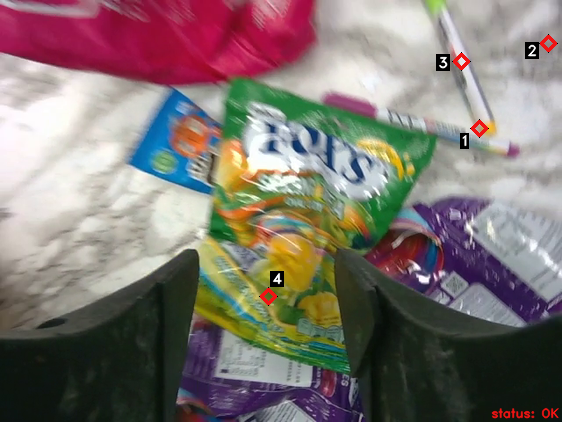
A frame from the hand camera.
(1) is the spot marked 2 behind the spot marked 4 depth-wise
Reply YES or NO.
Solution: YES
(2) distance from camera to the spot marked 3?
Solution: 9.7 inches
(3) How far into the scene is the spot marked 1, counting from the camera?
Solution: 9.6 inches
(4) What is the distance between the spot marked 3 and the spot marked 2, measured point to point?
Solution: 2.5 inches
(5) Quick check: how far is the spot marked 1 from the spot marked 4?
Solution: 7.4 inches
